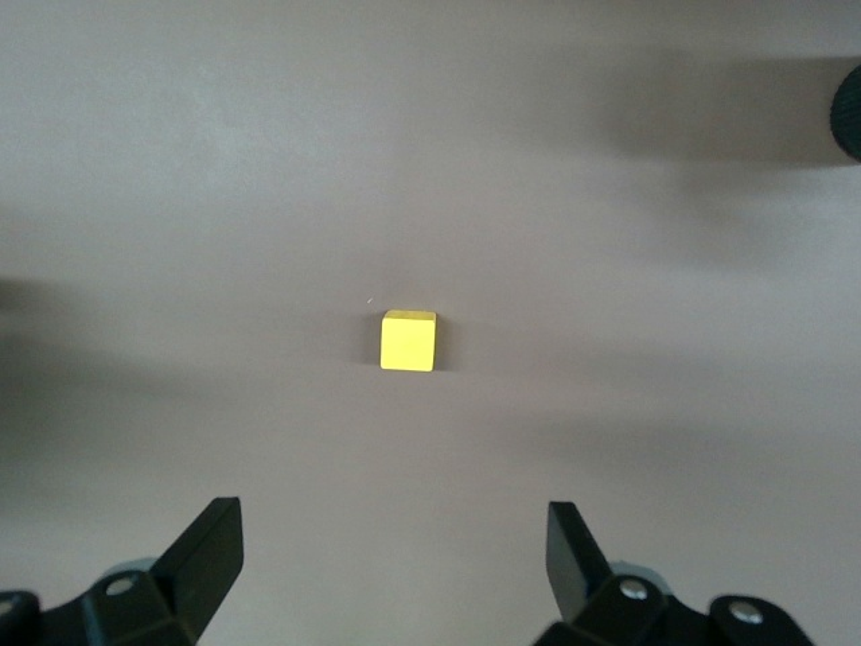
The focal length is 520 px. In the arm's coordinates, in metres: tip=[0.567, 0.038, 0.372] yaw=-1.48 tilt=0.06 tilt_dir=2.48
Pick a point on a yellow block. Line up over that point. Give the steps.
Yellow block: at (408, 342)
Going straight down, the gripper lands at: (433, 333)
Offset right in the picture: about -0.024 m
Offset up in the picture: about -0.009 m
Picture right, in the arm's axes = (cos(yaw), sin(yaw)) = (cos(-1.48), sin(-1.48)) = (0.091, -0.996)
Picture up, in the arm's axes = (-sin(yaw), cos(yaw)) = (0.996, 0.091)
Move = offset right * picture right + offset up * picture up = -0.024 * (0.091, -0.996) + (-0.009) * (0.996, 0.091) = (-0.011, 0.023) m
Goal = tip + move = (0.567, 0.038) + (-0.011, 0.023) = (0.556, 0.061) m
Length of the move = sqrt((-0.011)^2 + 0.023^2) = 0.025 m
Already lined up (within 0.02 m)? 0.025 >= 0.02, so no
